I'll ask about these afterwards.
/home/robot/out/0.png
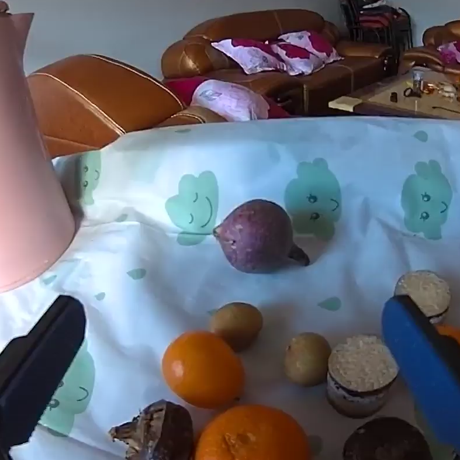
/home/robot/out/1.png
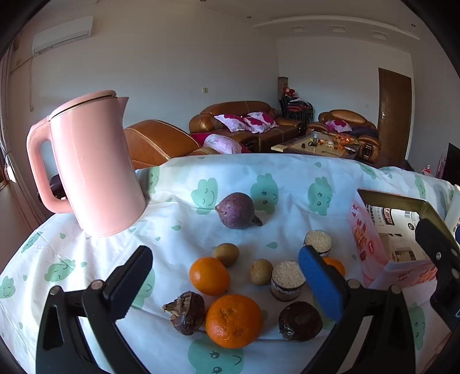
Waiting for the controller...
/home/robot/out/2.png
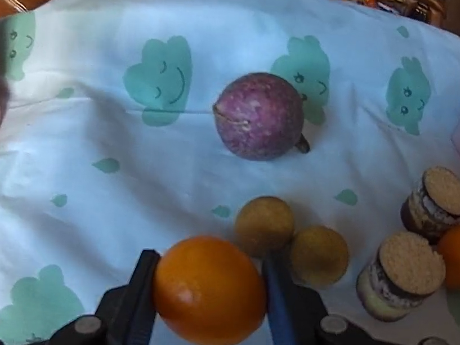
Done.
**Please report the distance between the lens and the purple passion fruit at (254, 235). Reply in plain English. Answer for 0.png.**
The z-distance from the camera to the purple passion fruit at (254, 235) is 21.3 centimeters.

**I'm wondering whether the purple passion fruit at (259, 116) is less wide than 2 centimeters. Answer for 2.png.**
No.

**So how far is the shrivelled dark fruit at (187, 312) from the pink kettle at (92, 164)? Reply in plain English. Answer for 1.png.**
Measured in 3D, the distance from the shrivelled dark fruit at (187, 312) to the pink kettle at (92, 164) is 21.6 centimeters.

